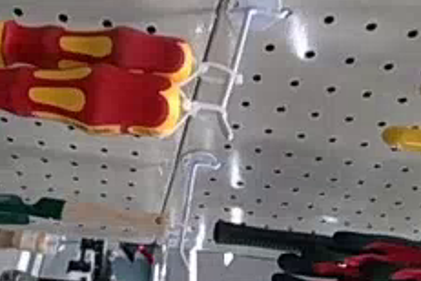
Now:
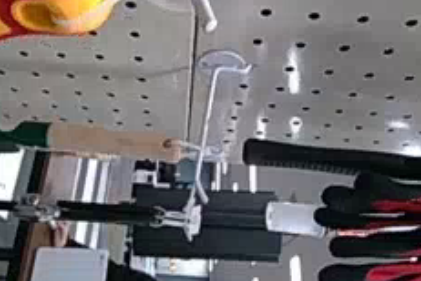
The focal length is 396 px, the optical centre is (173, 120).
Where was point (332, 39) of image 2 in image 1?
[280, 147]
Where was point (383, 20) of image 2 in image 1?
[314, 137]
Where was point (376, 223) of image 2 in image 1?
out of view
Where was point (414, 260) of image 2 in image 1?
out of view
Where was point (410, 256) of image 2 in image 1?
out of view
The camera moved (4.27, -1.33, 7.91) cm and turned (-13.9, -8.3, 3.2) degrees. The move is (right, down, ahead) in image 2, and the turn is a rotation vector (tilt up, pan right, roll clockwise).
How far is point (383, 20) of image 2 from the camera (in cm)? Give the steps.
Match in image 1: (314, 137)
Lens distortion: small
Without the rotation = (314, 137) rotated by (13.9, 8.3, -3.2) degrees = (385, 27)
Disparity in y = 27 - 20 = 7 px, too small to triangulate
Depth ≈ 23.5 cm
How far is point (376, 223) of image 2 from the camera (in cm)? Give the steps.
Match in image 1: out of view, so can't triangulate
Depth ≈ 22.2 cm
